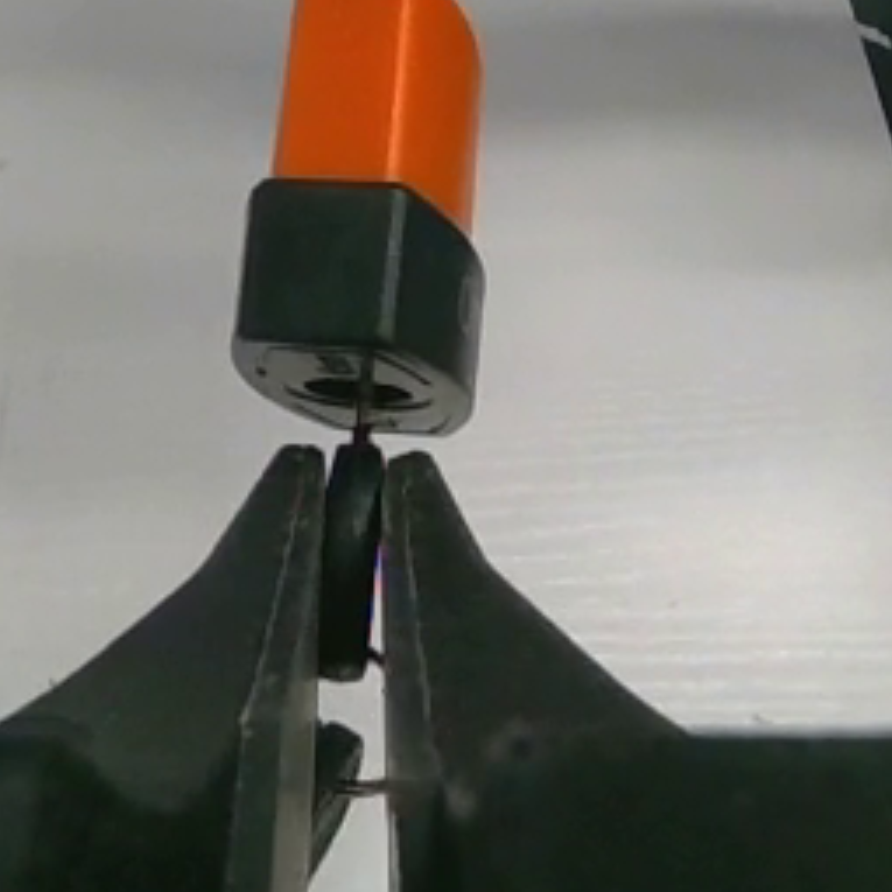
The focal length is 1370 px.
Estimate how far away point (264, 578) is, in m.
0.104
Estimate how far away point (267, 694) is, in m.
0.082
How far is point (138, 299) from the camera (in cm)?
34.8
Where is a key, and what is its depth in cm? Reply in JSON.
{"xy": [351, 568], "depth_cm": 13.0}
